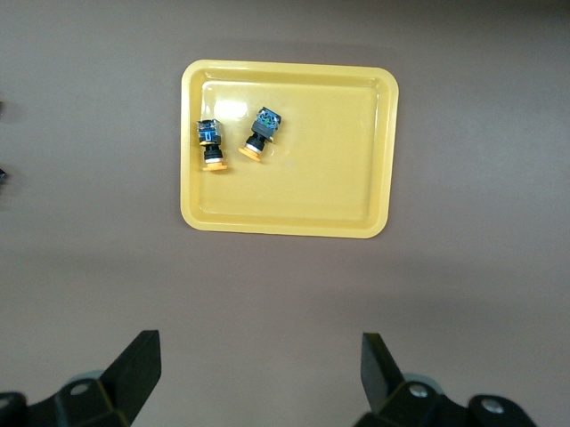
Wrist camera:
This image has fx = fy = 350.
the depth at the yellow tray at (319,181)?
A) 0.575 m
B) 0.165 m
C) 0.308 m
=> A
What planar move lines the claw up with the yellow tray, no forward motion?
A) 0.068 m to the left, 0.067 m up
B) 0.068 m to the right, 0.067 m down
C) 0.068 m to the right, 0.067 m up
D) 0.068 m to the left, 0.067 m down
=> C
